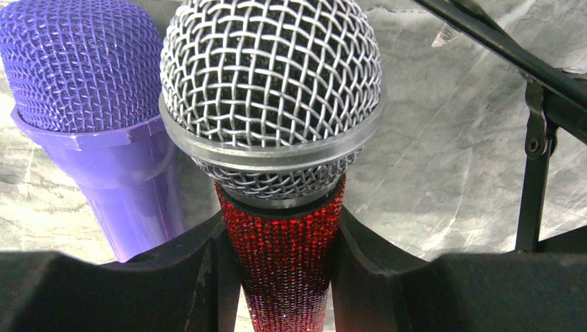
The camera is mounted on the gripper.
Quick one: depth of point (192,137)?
Around 69 millimeters.
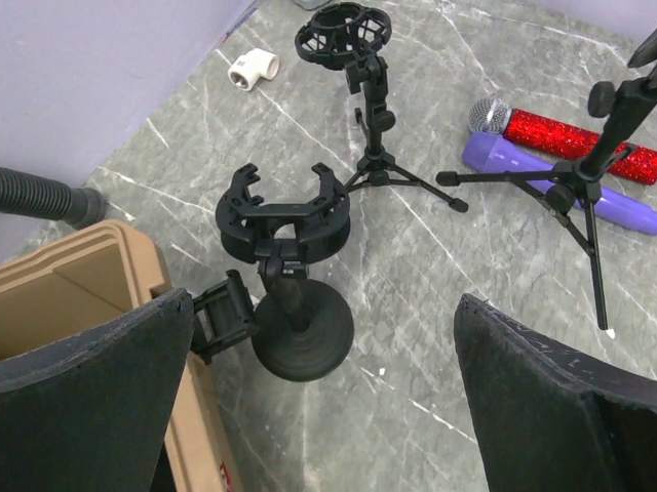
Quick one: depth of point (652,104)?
Around 254 millimeters.
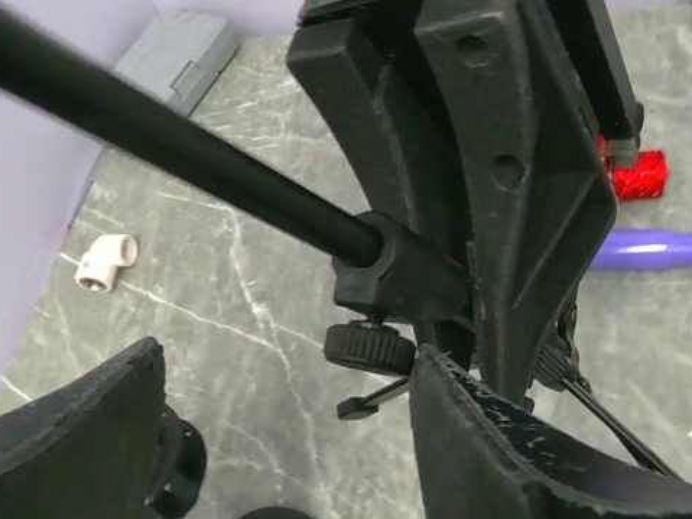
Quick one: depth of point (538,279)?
Around 187 millimeters.
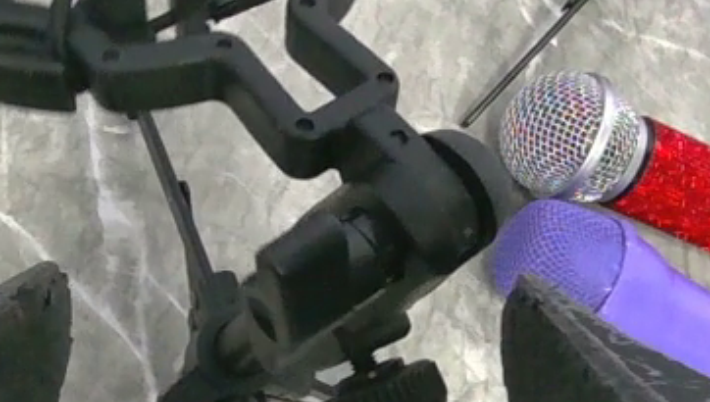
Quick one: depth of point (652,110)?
Around 385 millimeters.
